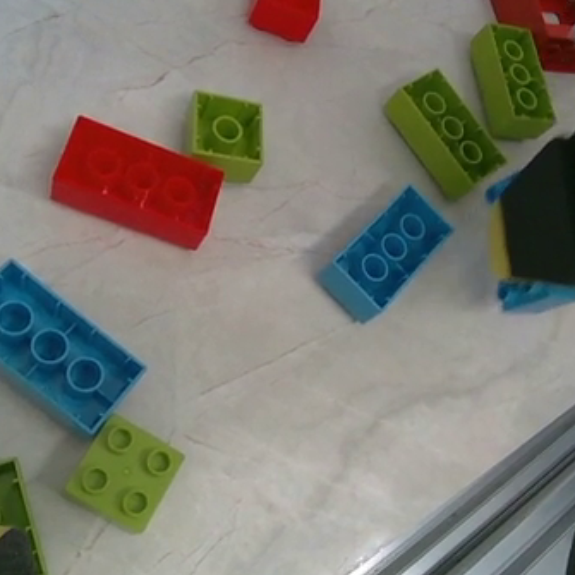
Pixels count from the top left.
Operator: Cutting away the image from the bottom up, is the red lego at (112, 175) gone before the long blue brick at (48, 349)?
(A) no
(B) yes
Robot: (A)
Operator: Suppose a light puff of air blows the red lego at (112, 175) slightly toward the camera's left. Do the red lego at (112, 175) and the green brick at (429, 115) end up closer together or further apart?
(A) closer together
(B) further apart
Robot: (B)
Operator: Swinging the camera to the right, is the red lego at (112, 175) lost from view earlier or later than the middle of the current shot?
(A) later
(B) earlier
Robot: (B)
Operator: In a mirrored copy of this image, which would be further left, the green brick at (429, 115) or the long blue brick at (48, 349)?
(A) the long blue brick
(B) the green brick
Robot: (B)
